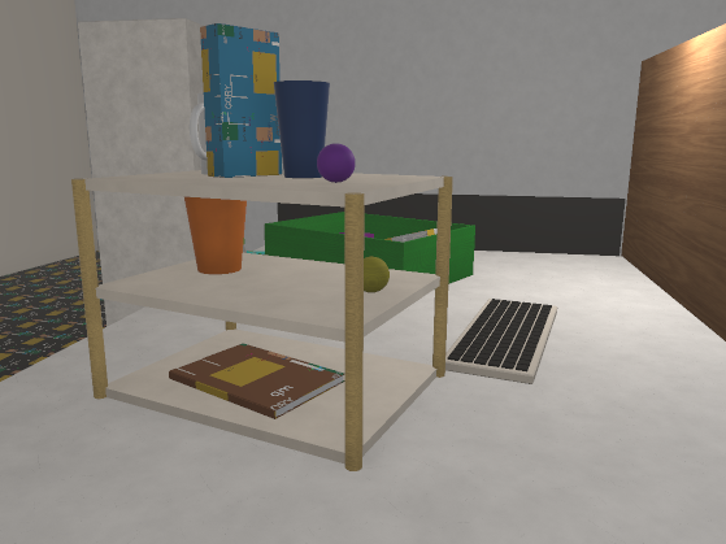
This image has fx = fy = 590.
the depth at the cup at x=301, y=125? 69.4 cm.
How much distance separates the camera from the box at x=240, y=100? 71.2 cm.
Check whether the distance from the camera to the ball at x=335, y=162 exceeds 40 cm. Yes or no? Yes.
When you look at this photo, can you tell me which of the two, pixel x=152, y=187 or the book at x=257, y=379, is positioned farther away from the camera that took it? The book at x=257, y=379.
